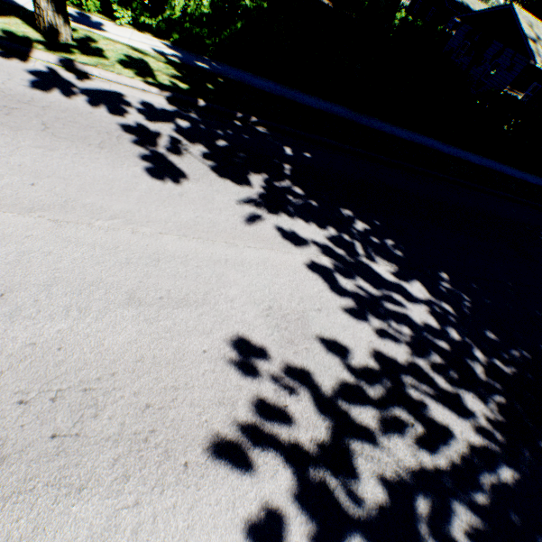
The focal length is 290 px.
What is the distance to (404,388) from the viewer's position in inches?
161

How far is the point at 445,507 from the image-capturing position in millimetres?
3298

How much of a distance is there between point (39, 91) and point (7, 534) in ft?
21.4

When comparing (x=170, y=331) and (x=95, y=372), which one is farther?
(x=170, y=331)

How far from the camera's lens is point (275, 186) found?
6.09m

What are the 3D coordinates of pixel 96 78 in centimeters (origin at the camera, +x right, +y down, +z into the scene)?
(-376, -414, 620)

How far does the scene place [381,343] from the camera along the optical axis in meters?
4.45

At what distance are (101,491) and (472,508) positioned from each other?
4.02m

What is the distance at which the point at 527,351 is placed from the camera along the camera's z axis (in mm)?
5634

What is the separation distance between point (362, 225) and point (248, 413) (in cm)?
465

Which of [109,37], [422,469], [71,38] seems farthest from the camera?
[109,37]

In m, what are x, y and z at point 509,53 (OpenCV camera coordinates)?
(19.91, -18.10, 24.14)

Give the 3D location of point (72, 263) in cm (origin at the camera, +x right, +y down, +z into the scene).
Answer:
(-242, -9, 350)

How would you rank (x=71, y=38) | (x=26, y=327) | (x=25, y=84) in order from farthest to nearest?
(x=71, y=38) > (x=25, y=84) > (x=26, y=327)

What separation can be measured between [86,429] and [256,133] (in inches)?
270

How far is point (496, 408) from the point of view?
4.46 m

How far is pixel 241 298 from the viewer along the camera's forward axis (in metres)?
4.07

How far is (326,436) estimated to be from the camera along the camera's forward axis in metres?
3.32

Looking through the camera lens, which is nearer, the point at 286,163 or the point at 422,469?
the point at 422,469

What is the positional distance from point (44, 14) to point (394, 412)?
32.2ft

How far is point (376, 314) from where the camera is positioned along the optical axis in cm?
480

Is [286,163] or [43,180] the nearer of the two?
[43,180]

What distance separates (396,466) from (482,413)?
192cm
